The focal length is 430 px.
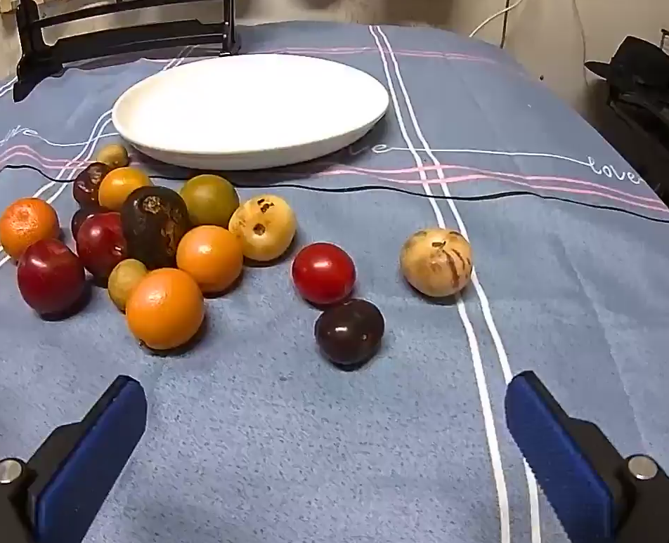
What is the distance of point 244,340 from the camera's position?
0.20 m

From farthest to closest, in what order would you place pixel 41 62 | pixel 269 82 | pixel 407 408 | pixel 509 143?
pixel 41 62 > pixel 269 82 > pixel 509 143 > pixel 407 408

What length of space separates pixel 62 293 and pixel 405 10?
120.0 cm

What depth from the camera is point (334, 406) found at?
178 millimetres

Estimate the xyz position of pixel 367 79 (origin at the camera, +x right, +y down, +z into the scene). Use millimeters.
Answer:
(34, -193, 404)

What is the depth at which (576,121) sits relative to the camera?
16.86 inches

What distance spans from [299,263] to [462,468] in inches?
4.92

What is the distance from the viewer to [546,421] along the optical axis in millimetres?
85

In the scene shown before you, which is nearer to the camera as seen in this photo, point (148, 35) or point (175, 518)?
point (175, 518)

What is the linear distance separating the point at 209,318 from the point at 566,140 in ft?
1.21

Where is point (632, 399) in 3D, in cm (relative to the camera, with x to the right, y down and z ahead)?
(15.0, 6.6, 17.3)

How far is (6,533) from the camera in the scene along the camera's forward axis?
0.144 feet

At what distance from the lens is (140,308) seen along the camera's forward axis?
18.0cm

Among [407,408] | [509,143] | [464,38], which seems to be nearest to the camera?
[407,408]

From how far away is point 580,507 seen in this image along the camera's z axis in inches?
2.58

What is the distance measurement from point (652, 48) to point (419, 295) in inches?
47.32

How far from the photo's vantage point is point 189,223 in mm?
236

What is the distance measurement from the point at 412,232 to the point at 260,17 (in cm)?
111.6

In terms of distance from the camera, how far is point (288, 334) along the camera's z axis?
207mm

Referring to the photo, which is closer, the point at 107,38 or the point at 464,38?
the point at 107,38

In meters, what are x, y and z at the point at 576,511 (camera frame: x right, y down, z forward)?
(0.048, 0.049, 0.067)

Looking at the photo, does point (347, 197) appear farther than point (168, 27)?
No

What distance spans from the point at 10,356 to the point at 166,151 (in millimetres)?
174
